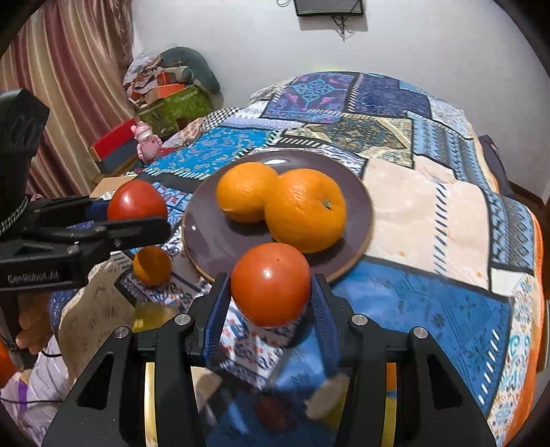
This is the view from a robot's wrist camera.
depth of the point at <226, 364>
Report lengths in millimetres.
Looks like 127 millimetres.
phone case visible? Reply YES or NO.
NO
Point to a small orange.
<152, 265>
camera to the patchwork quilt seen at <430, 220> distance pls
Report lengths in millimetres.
Close to 171 millimetres.
